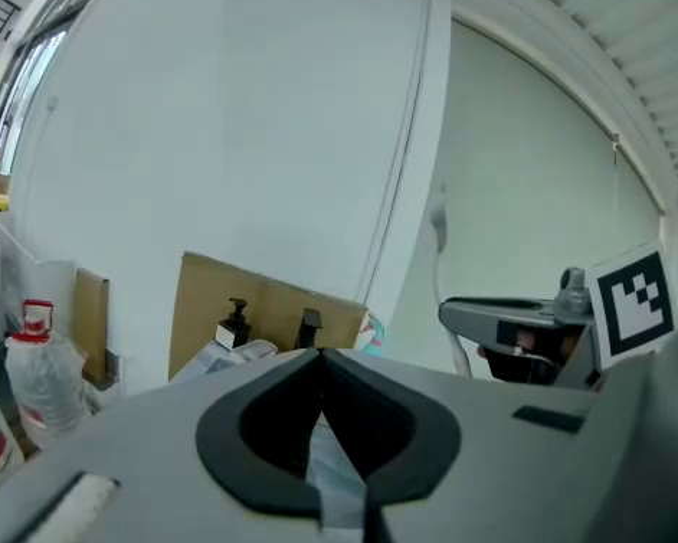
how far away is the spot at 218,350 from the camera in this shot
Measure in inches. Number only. 20.5
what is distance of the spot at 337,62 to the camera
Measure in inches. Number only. 21.5
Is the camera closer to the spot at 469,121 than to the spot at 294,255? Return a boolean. false
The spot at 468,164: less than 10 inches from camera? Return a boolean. false
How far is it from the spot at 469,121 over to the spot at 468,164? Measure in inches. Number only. 8.4
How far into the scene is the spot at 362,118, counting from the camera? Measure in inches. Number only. 23.4
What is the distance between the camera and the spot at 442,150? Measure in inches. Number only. 30.6
